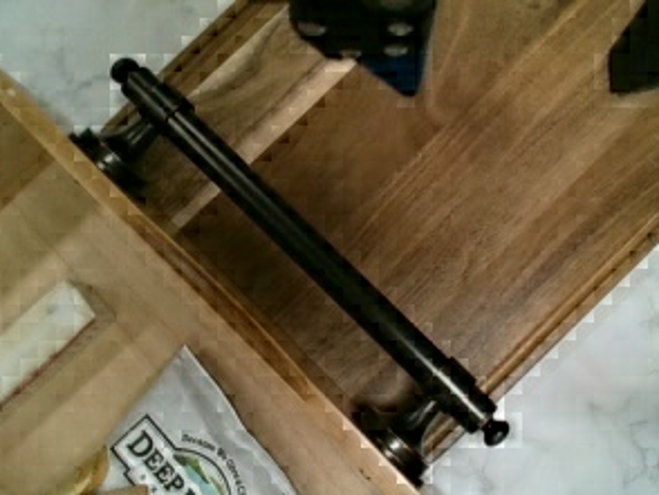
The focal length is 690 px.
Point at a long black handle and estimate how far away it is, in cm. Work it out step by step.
Location: (166, 108)
Endpoints: (119, 61), (502, 438)
Span in the image = √((502 − 119)² + (438 − 61)²) = 537 px
Physical span ≈ 30.0 cm
Depth = focal length × physical span ÷ span in the image = 690 × 30.0 ÷ 537 = 38.5 cm
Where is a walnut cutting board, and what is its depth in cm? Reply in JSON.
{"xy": [496, 189], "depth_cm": 45.3}
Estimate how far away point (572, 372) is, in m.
0.45
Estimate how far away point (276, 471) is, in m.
0.40
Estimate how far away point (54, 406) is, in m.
0.42
